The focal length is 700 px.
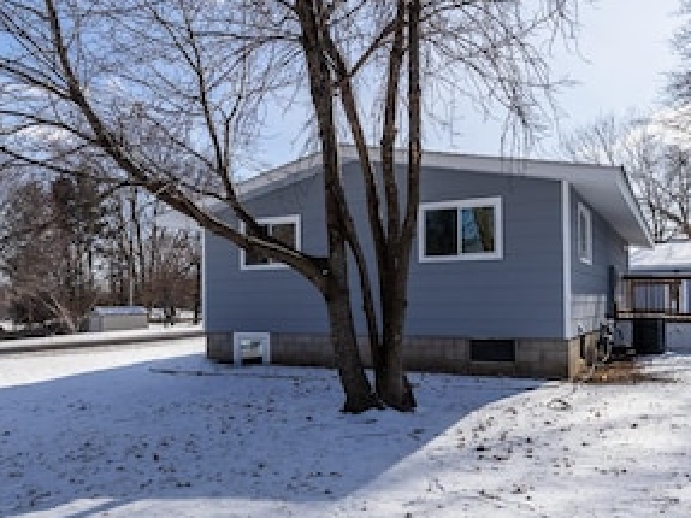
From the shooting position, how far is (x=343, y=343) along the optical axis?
311 inches

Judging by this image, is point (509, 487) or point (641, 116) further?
point (641, 116)

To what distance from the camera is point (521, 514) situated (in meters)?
4.47

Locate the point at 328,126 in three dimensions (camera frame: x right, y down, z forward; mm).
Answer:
(-204, -1420, 7683)

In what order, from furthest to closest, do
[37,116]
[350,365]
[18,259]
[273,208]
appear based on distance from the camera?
1. [18,259]
2. [273,208]
3. [350,365]
4. [37,116]

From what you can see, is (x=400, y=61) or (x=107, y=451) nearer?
(x=107, y=451)

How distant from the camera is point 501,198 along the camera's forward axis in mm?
10871

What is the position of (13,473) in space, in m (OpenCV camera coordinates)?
(-2.83, 1.83, 5.73)

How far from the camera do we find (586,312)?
12.1 m

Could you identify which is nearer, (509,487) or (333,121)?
(509,487)

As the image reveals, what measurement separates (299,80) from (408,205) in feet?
6.07

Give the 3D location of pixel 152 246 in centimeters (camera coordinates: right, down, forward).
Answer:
(-1125, -65, 4017)

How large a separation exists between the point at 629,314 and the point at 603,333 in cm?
295

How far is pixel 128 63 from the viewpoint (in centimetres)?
705

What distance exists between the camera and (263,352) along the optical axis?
1244cm

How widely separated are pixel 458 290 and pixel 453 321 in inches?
19.6

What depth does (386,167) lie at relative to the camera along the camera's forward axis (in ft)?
26.2

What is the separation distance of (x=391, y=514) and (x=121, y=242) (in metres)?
38.2

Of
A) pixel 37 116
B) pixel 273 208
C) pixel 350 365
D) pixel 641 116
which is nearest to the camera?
pixel 37 116

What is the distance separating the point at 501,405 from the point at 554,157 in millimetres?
3683

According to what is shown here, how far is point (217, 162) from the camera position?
7772mm

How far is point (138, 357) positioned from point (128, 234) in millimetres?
25162

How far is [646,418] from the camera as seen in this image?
7.44 metres
